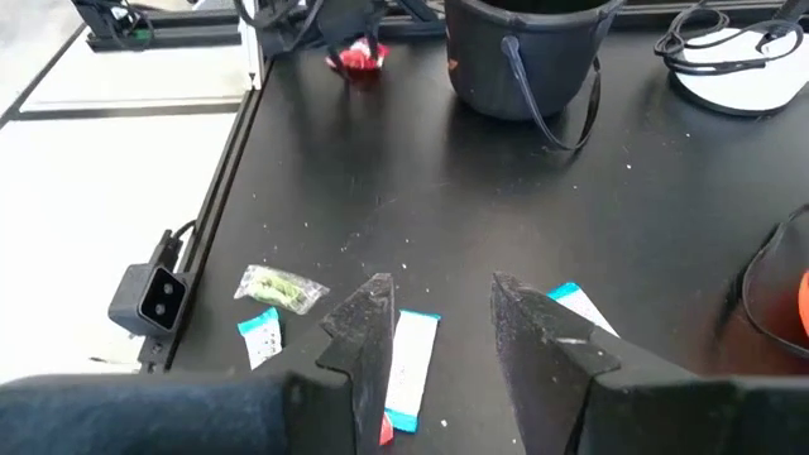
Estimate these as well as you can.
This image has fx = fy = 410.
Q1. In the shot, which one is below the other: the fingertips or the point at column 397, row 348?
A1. the point at column 397, row 348

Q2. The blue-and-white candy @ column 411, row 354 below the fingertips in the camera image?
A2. yes

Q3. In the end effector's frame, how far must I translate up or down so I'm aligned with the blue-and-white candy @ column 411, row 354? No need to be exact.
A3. 6 in down

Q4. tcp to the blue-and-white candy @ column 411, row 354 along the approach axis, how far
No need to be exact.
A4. 6 in

